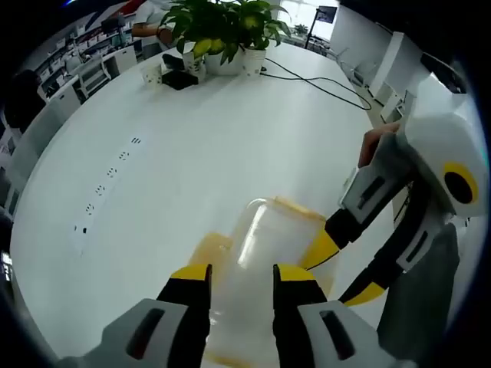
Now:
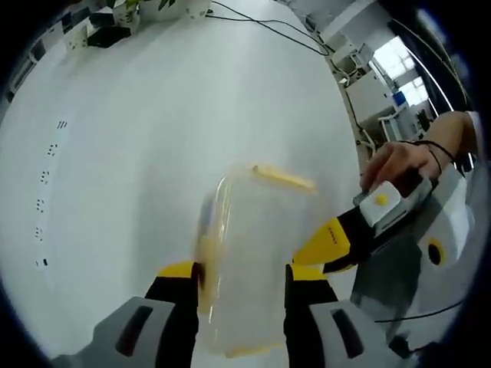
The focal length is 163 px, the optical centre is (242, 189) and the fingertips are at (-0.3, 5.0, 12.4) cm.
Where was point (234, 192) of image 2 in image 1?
[253, 213]
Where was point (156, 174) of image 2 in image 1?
[201, 193]
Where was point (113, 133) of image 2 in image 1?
[176, 156]
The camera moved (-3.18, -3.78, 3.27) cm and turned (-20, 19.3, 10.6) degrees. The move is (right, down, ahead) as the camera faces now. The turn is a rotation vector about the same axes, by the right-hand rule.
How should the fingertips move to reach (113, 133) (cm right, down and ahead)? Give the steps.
Same point in image 1: (176, 156)
Lens distortion: too large to triangulate
Depth by eye ≈ 15.1 cm
Right of the camera ≈ -16.7 cm
Down from the camera ≈ -7.2 cm
From the fingertips = (right, down, depth) − fingertips = (-16.7, -7.2, 15.1) − (-0.3, 5.0, 12.4) = (-16.4, -12.2, 2.7) cm
Between the fingers? no
